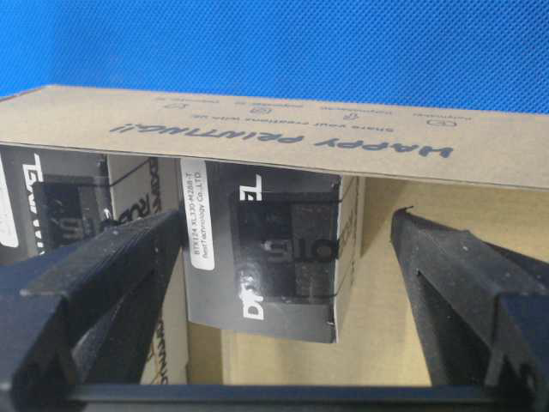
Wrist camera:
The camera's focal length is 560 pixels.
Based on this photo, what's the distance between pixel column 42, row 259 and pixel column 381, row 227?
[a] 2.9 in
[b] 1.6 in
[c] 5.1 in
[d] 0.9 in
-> [c] 5.1 in
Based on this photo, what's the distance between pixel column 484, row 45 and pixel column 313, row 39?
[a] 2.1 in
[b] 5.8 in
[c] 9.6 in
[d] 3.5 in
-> [a] 2.1 in
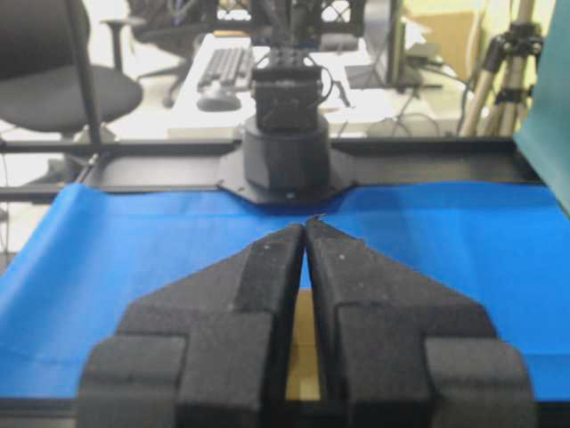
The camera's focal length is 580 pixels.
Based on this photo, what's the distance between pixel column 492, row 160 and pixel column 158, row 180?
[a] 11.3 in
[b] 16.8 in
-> [b] 16.8 in
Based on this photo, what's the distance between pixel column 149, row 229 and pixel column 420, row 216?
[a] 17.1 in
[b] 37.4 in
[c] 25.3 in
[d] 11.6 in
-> [d] 11.6 in
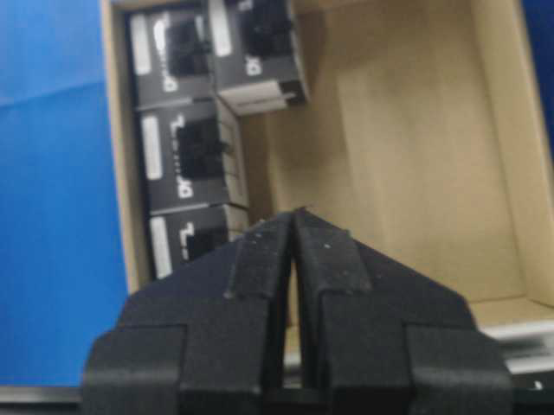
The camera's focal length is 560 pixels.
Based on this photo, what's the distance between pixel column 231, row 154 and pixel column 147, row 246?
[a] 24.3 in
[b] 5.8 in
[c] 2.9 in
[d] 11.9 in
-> [c] 2.9 in
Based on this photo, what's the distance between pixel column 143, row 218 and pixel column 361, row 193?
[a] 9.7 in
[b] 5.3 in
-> [b] 5.3 in
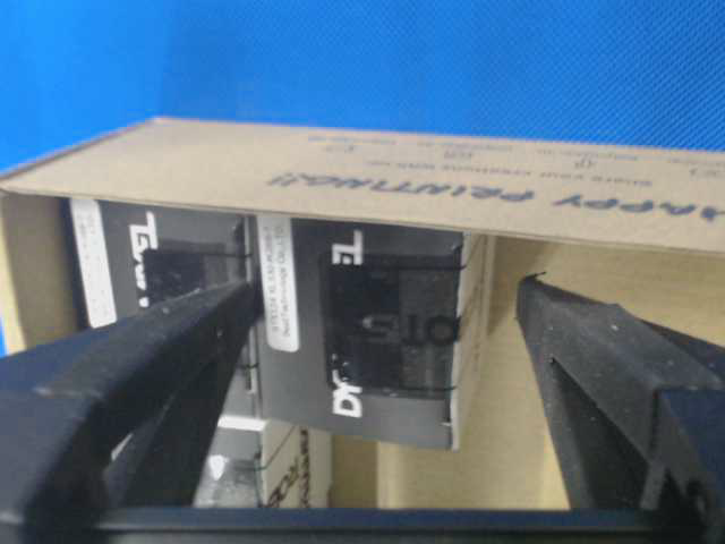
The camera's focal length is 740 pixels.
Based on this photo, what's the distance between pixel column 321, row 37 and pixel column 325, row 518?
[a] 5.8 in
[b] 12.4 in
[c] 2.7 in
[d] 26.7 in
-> [a] 5.8 in
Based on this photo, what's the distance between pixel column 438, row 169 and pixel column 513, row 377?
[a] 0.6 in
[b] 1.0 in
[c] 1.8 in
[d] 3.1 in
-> [d] 3.1 in
